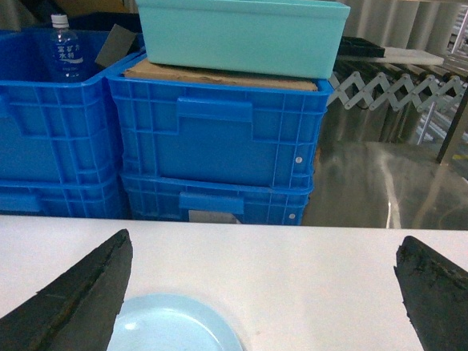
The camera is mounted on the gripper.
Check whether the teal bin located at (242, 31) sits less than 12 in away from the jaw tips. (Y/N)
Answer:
N.
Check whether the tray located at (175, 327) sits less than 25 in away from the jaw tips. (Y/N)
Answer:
Y.
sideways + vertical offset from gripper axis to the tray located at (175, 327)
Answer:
Left by 2.9 in / down by 9.6 in.
